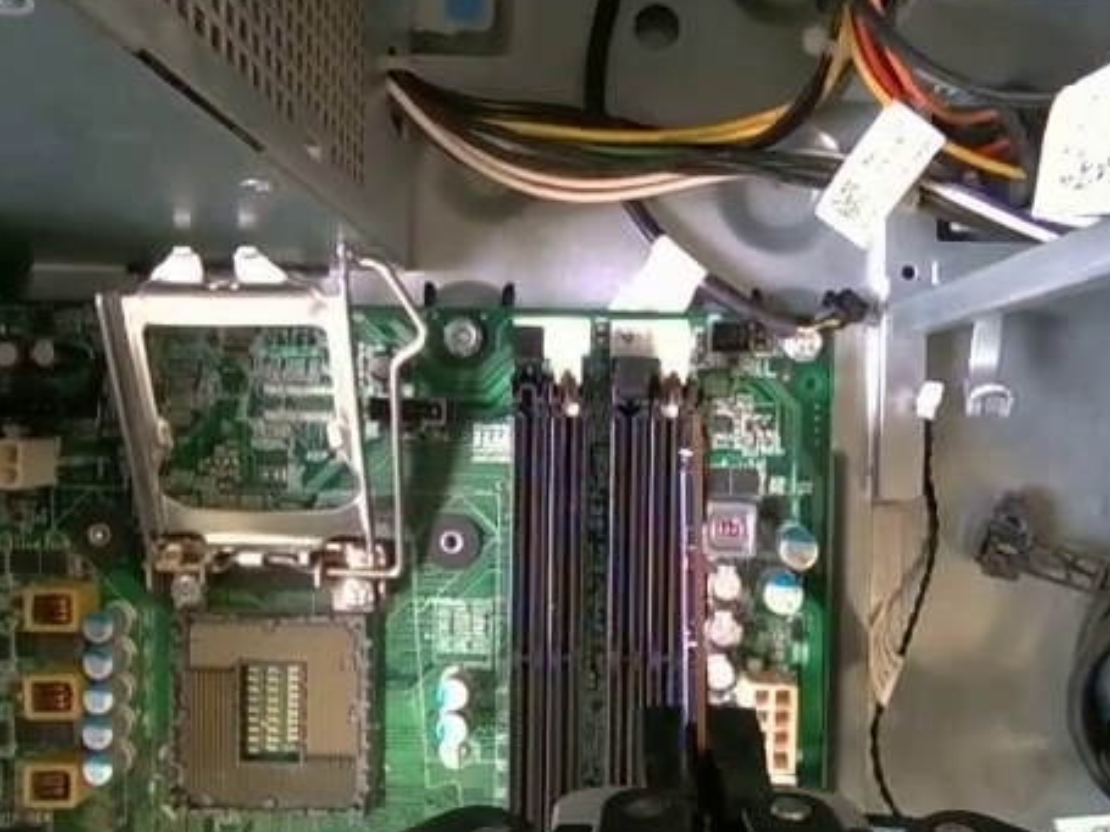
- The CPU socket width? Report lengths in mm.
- 40mm.
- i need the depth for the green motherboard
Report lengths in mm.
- 206mm.
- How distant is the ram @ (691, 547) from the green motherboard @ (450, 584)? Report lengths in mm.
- 52mm.
